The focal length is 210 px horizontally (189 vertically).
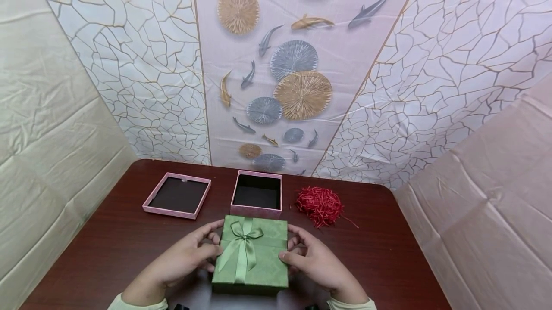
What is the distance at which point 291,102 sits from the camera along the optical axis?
1.829 ft

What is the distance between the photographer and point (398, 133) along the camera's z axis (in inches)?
24.20

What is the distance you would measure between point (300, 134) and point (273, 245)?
358 millimetres

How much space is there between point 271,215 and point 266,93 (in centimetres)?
38.0

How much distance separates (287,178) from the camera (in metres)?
0.88

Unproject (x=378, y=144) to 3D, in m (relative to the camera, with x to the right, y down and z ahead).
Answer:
(0.345, -0.035, 0.673)

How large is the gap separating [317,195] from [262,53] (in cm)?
48.8

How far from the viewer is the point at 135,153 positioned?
762 mm

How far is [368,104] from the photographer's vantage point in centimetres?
55.8

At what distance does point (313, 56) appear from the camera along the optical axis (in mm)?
466

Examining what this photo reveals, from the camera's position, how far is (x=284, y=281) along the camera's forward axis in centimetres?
41.7

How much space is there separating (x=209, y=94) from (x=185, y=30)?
0.16 metres

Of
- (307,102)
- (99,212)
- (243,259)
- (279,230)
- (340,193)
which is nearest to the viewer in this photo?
(243,259)

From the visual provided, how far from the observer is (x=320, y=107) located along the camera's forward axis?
571mm

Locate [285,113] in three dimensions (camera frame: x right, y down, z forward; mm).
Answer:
(40, -127, 586)

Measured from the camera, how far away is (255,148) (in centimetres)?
70.6

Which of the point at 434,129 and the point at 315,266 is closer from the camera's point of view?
the point at 315,266

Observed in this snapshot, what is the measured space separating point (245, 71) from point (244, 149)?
0.975ft

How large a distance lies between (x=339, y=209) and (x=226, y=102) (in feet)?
1.66

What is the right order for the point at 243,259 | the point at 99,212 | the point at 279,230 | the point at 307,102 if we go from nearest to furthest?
the point at 243,259 < the point at 279,230 < the point at 307,102 < the point at 99,212

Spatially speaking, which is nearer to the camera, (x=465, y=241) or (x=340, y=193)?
(x=465, y=241)

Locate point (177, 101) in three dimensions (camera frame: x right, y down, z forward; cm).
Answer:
(-25.7, -16.2, 56.9)

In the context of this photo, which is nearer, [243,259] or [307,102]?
[243,259]
